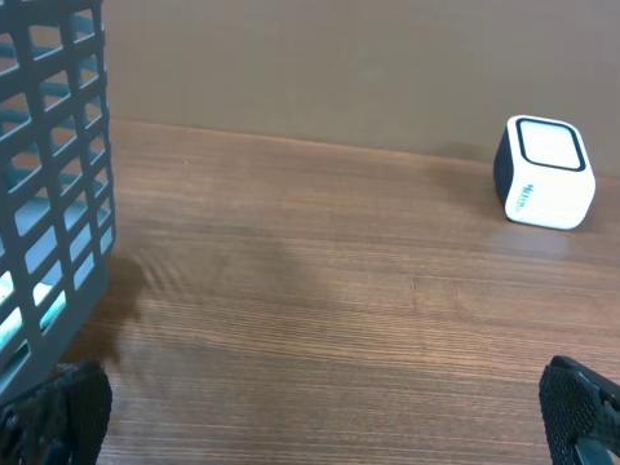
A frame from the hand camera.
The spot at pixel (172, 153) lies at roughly 53.3 centimetres from the camera.
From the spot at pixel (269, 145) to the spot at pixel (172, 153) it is 12.6 centimetres.
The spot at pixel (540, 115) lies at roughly 55.8 centimetres from the camera.
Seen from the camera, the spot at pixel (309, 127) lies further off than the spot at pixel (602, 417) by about 52.5 centimetres.
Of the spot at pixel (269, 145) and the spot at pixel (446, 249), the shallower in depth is the spot at pixel (446, 249).
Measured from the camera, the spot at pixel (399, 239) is 41.9 centimetres away.
